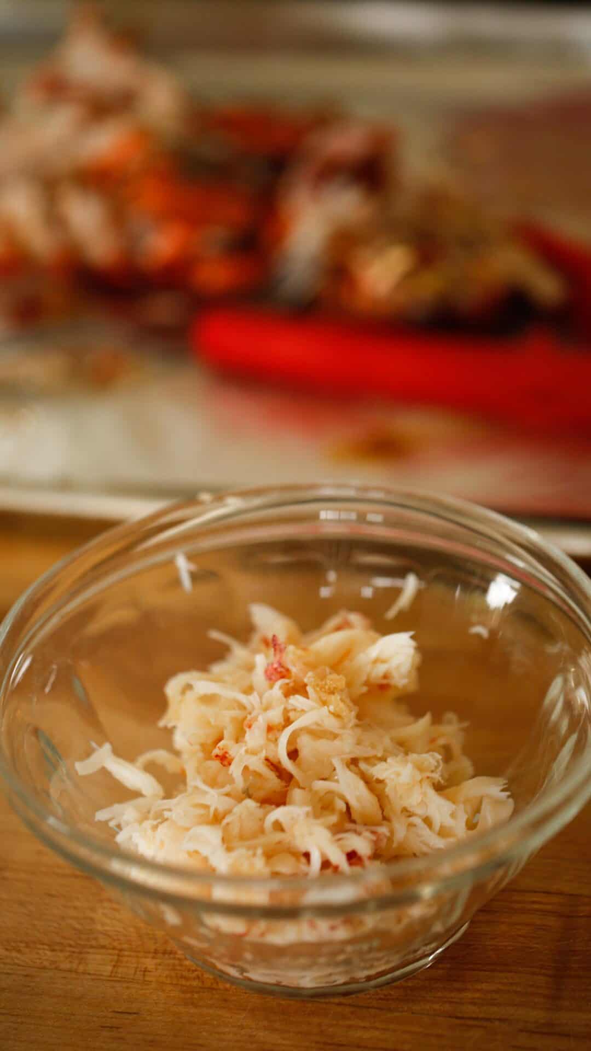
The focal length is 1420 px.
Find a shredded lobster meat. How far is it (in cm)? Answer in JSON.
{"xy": [303, 758], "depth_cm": 27.9}
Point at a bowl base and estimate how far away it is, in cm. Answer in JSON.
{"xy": [332, 988], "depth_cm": 27.5}
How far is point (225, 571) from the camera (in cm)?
34.8
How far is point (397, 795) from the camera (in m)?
0.271
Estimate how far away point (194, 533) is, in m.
0.344
